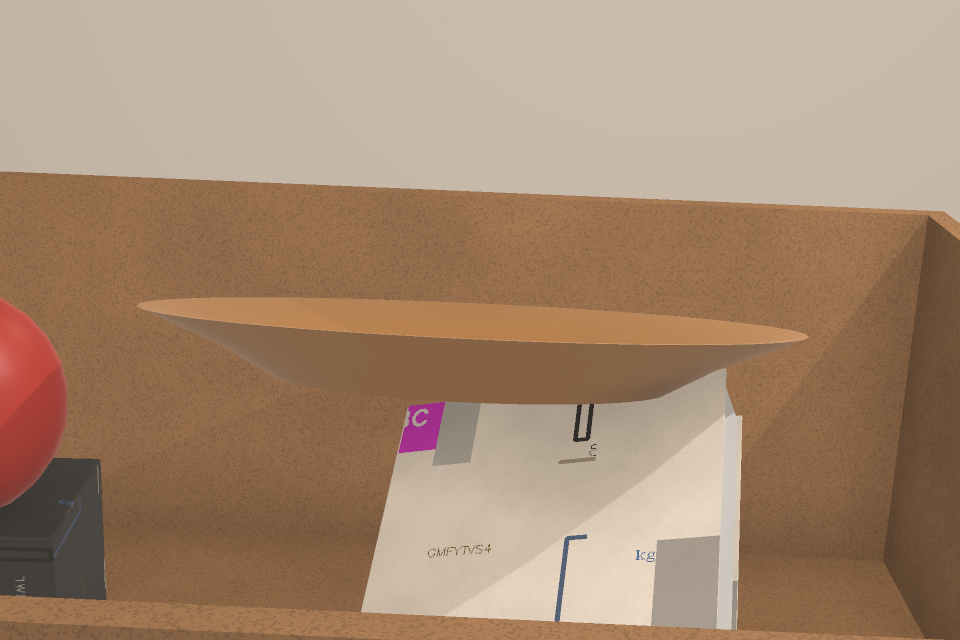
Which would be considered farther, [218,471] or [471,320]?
[218,471]

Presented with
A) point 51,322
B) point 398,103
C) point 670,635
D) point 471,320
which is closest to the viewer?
point 670,635

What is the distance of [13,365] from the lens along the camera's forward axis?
0.48 meters

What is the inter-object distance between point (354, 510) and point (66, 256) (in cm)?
17.6

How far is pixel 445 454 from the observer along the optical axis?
499 millimetres

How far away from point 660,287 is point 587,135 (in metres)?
3.41

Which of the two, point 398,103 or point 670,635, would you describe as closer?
point 670,635

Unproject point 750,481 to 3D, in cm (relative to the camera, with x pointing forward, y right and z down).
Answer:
(66.6, 12.6, 7.5)

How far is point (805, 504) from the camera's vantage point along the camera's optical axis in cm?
66.8

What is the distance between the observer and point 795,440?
2.163ft

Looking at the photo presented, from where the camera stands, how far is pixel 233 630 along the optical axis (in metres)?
0.26

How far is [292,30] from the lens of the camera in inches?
157.06

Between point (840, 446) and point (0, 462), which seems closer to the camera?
point (0, 462)

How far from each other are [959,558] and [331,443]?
280 mm

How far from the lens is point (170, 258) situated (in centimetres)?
64.3

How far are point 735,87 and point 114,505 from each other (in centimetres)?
345.3

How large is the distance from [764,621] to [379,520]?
18.4 centimetres

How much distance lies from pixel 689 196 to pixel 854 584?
3441 mm

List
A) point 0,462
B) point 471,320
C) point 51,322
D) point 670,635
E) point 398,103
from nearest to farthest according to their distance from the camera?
1. point 670,635
2. point 0,462
3. point 471,320
4. point 51,322
5. point 398,103

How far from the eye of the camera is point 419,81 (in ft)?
13.13

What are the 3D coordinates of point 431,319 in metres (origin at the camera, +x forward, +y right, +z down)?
(0.607, -0.021, 0.000)

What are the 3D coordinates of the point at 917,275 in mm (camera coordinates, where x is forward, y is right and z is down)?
(635, 194, -20)

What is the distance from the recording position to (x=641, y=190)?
4.04 meters
